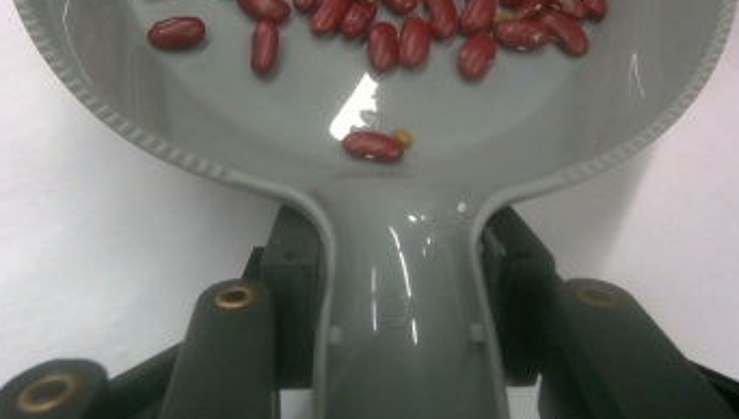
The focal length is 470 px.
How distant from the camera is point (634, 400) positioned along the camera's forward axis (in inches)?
2.07

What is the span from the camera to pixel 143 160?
0.455 feet

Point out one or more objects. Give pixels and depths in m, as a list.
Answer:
- grey handle (409, 344): 0.076 m

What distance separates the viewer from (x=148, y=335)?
0.118 meters

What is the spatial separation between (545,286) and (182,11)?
0.107m

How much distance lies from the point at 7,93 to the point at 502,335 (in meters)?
0.165

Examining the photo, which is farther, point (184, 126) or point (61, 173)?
point (61, 173)

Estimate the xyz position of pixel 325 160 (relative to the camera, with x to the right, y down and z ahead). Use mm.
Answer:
(-10, -11, 102)

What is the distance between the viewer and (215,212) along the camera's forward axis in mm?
134

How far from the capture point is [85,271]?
4.84 inches

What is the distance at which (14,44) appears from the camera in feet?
0.502

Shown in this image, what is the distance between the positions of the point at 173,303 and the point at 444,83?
0.090 meters

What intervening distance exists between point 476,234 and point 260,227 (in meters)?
0.065

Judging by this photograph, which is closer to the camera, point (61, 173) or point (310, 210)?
point (310, 210)

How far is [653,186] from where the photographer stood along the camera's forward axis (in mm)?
154

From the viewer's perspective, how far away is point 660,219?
14.9 centimetres

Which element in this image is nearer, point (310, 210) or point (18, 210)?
point (310, 210)

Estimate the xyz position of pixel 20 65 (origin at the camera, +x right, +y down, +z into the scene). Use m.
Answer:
(-0.118, -0.048, 0.149)
